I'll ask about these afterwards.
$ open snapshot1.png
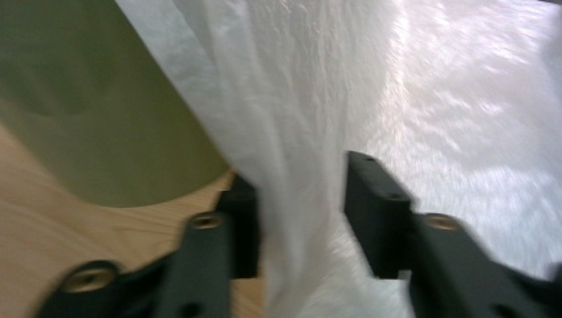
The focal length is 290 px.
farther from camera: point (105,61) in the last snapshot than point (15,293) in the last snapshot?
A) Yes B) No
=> B)
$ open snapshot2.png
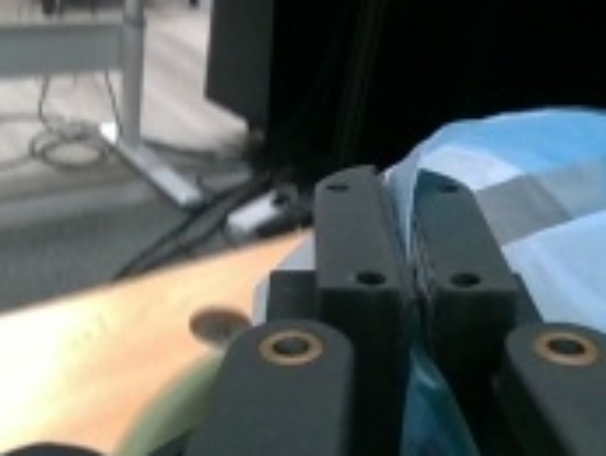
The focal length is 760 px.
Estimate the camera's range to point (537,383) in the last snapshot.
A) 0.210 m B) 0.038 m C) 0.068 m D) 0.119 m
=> C)
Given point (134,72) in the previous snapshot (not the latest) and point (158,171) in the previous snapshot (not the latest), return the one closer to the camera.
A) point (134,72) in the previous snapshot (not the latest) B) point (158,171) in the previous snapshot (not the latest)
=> A)
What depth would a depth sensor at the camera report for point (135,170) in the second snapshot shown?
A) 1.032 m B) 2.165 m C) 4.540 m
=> B)
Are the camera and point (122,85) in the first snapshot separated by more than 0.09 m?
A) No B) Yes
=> B)
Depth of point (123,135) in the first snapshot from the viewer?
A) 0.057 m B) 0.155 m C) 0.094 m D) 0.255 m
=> B)
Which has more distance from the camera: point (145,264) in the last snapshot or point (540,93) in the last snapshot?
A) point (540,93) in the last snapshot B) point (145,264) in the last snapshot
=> B)
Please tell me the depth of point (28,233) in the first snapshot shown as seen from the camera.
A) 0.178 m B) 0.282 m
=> A)
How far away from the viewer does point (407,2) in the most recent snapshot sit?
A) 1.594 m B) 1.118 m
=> A)
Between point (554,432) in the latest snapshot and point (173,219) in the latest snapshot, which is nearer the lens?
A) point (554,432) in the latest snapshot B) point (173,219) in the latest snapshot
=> A)
